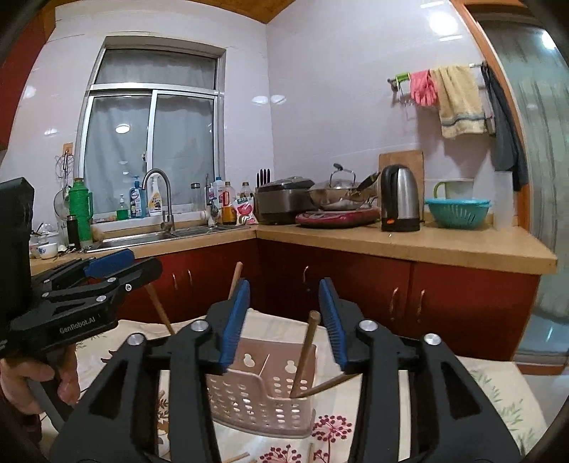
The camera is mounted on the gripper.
Which is nearest the camera out of the point at column 294, row 336 and the point at column 172, row 199?

the point at column 294, row 336

Where along the depth axis is the point at column 150, row 251, counting from the camera?

716 millimetres

Guess how far the point at column 299, row 278 is from the lens.

835 millimetres

